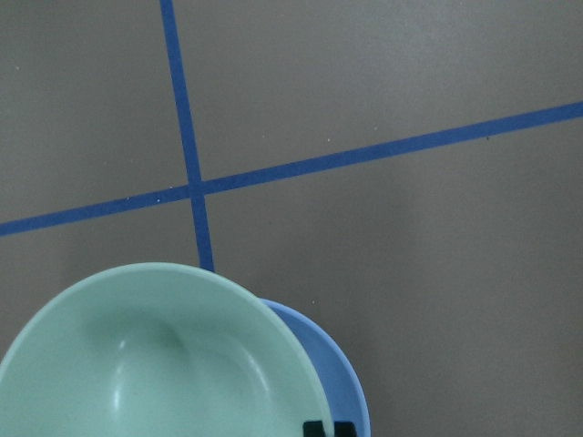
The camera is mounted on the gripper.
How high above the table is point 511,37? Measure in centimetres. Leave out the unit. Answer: 0.0
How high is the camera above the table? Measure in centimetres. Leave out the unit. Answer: 28.1
